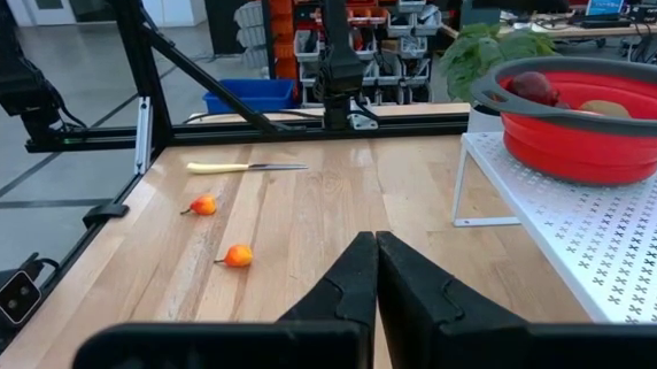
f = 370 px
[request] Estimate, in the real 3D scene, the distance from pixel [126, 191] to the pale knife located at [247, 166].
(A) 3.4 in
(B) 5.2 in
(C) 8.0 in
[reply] (C) 8.0 in
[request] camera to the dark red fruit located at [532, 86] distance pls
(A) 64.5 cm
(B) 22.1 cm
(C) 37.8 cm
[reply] (C) 37.8 cm
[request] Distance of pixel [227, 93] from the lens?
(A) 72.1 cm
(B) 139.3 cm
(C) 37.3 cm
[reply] (A) 72.1 cm
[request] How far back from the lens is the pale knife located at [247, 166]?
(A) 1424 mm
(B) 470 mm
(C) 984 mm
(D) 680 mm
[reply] (D) 680 mm
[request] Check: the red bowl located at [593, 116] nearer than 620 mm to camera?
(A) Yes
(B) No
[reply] (A) Yes
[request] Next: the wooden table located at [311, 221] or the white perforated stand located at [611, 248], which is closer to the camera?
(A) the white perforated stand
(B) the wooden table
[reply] (A) the white perforated stand
